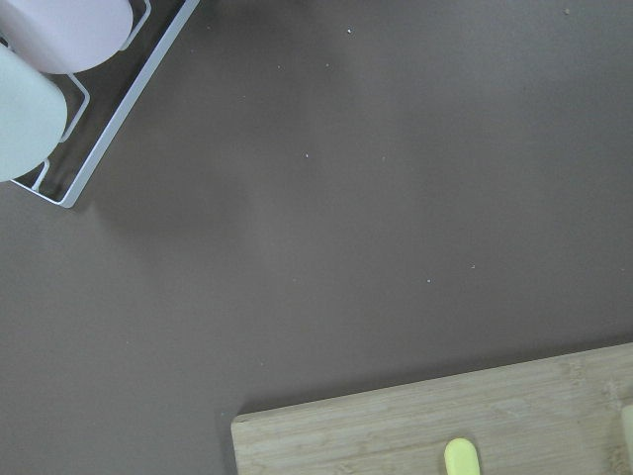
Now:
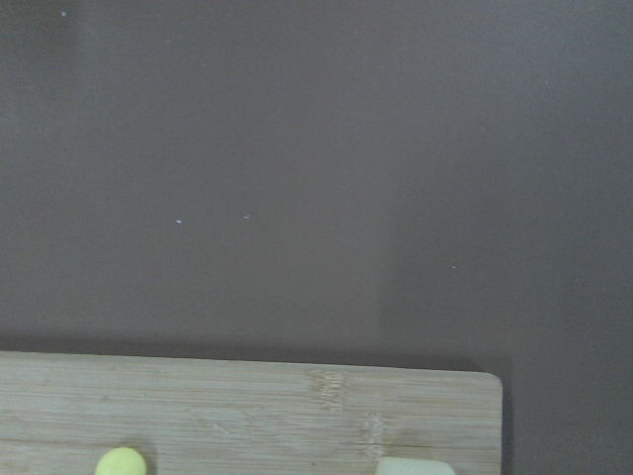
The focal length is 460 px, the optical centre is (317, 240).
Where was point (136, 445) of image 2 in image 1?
[462, 436]
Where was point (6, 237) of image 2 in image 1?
[319, 318]
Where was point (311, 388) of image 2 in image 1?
[562, 372]
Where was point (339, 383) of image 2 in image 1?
[579, 365]
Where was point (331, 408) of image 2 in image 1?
[579, 382]
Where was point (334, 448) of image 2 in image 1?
[589, 408]
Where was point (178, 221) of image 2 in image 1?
[428, 280]
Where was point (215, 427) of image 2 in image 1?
[507, 412]
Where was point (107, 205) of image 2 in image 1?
[380, 280]
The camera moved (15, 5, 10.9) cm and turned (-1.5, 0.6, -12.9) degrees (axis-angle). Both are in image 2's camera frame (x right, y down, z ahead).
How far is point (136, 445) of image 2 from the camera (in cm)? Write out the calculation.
In image 1: (462, 436)
Lens distortion: small
Corrected for the turn = (462, 436) rotated by (1.5, -0.6, 12.9) degrees = (410, 448)
Disparity in x = 410 - 136 = 274 px
Pixels from centre = 410 - 317 = 93 px
Depth = (focal length · move right - pixels from centre · move ahead) / disparity = (460 · 15 - 93 · 10.9) / 274 = (6900 - 1013.7) / 274 = 5886.3 / 274 = 21.5 cm
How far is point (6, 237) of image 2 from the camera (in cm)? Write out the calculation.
In image 1: (319, 318)
Lens distortion: small
Corrected for the turn = (319, 318) rotated by (1.5, -0.6, 12.9) degrees = (298, 304)
Disparity in x = 298 - 6 = 292 px
Pixels from centre = 298 - 317 = -19 px
Depth = (focal length · move right - pixels from centre · move ahead) / disparity = (460 · 15 - (-19) · 10.9) / 292 = (6900 - (-207.1)) / 292 = 7107.1 / 292 = 24.3 cm
